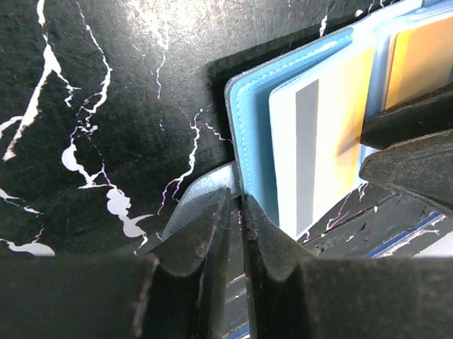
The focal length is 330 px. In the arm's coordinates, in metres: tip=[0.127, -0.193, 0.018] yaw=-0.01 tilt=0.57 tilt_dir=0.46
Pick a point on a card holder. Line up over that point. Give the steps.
Card holder: at (249, 124)
Where the gripper would land: (229, 191)
Error right in the image ≈ 0.005 m
Error up in the image ≈ 0.038 m
Image right, in the arm's axes = (cos(yaw), sin(yaw)) = (cos(-0.01), sin(-0.01)) = (1.000, -0.010)
Image up, in the arm's axes = (-sin(yaw), cos(yaw)) = (0.010, 1.000)
Move = error right · image right + error up · image up = 0.005 · (1.000, -0.010) + 0.038 · (0.010, 1.000) = (0.005, 0.038) m
New position = tip + move = (0.127, -0.193) + (0.005, 0.038) = (0.132, -0.155) m
Distance to move = √(0.005² + 0.038²) = 0.038 m
Lined up already (within 0.02 m)? 0.038 ≥ 0.02, so no
